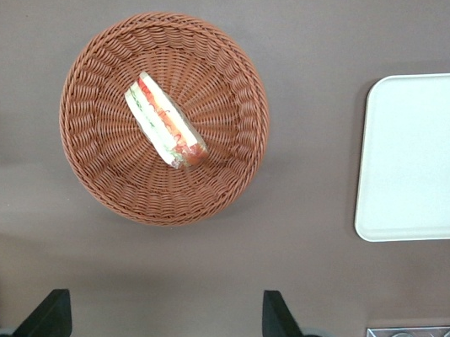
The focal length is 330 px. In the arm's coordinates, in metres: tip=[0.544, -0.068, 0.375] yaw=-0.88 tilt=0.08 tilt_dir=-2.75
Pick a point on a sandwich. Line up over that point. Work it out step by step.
Sandwich: at (165, 122)
Spot straight below the gripper: (190, 167)
Gap right in the picture ≈ -0.028 m
Gap up in the picture ≈ 0.073 m
Picture right, in the arm's axes = (cos(yaw), sin(yaw)) = (cos(-0.88), sin(-0.88)) = (0.637, -0.771)
Picture up, in the arm's axes = (-sin(yaw), cos(yaw)) = (0.771, 0.637)
Move = gap right * picture right + gap up * picture up = -0.028 * (0.637, -0.771) + 0.073 * (0.771, 0.637) = (0.038, 0.068) m
New position = tip + move = (0.544, -0.068) + (0.038, 0.068) = (0.582, 0.000) m
Distance to move = sqrt(0.038^2 + 0.068^2) = 0.078 m
Lined up before moving (within 0.02 m)? 0.078 >= 0.02, so no
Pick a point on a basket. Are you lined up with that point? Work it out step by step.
Basket: at (98, 165)
Spot straight below the gripper: (190, 167)
Gap right in the picture ≈ -0.141 m
Gap up in the picture ≈ 0.007 m
Picture right, in the arm's axes = (cos(yaw), sin(yaw)) = (cos(-0.88), sin(-0.88)) = (0.637, -0.771)
Picture up, in the arm's axes = (-sin(yaw), cos(yaw)) = (0.771, 0.637)
Move = gap right * picture right + gap up * picture up = -0.141 * (0.637, -0.771) + 0.007 * (0.771, 0.637) = (-0.084, 0.113) m
New position = tip + move = (0.544, -0.068) + (-0.084, 0.113) = (0.460, 0.045) m
Distance to move = sqrt((-0.084)^2 + 0.113^2) = 0.141 m
Lined up (within 0.02 m)? 0.141 >= 0.02, so no
